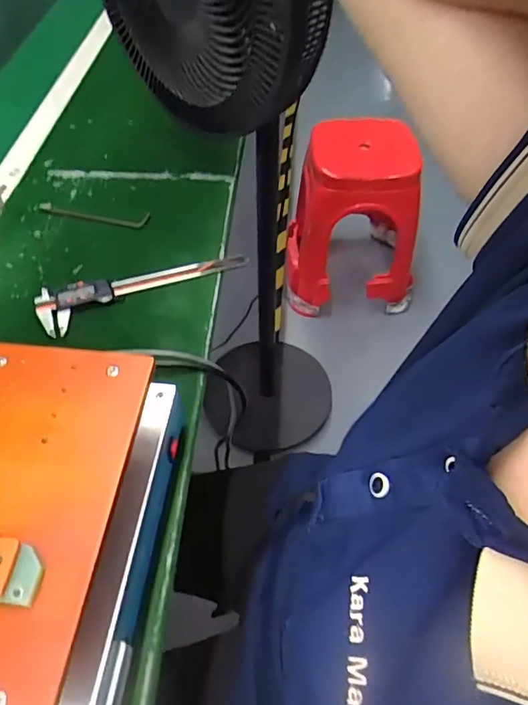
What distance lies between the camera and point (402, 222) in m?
1.359

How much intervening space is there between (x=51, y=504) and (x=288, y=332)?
1172 millimetres

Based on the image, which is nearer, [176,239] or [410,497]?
[410,497]

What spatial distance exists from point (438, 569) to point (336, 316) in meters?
1.321

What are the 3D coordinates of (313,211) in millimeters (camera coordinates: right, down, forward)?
(118, -341, 1234)

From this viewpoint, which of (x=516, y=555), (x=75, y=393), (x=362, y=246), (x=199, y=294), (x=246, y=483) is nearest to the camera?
(x=516, y=555)

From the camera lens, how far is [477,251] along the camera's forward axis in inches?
11.30

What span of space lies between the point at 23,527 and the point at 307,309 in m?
1.267

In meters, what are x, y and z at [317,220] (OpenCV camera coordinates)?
(0.130, -0.323, 1.254)

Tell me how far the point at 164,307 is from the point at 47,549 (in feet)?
1.032

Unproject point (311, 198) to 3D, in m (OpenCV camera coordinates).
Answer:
(0.112, -0.365, 1.215)

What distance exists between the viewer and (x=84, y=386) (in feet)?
1.192

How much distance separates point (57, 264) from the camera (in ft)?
1.963

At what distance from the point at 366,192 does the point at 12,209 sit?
83.6 cm

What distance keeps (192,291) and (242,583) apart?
0.324 meters

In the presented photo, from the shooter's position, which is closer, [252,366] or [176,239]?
[176,239]

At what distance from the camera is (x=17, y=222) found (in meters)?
0.649

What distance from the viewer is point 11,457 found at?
33.0 cm

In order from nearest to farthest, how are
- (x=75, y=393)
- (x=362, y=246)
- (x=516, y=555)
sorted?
(x=516, y=555) → (x=75, y=393) → (x=362, y=246)

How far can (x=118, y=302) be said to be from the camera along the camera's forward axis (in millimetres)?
562

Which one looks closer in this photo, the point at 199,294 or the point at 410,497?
the point at 410,497

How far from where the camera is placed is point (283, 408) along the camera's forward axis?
1290 millimetres

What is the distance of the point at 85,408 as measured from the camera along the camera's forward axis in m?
0.354
